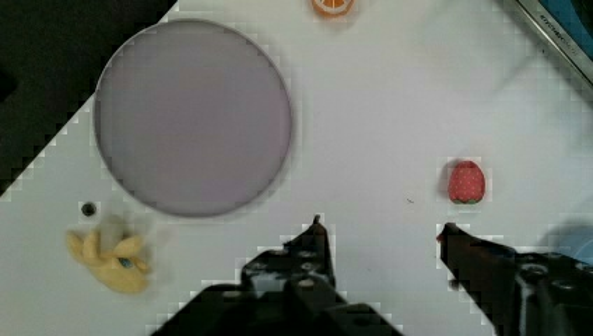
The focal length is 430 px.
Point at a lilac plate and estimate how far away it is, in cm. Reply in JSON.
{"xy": [192, 116], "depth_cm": 52.5}
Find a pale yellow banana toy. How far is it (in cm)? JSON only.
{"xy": [112, 255], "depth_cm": 52.7}
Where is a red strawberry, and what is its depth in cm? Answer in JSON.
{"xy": [466, 182], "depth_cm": 53.9}
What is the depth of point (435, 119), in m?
0.56
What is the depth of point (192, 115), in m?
0.53
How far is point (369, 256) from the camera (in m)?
0.55
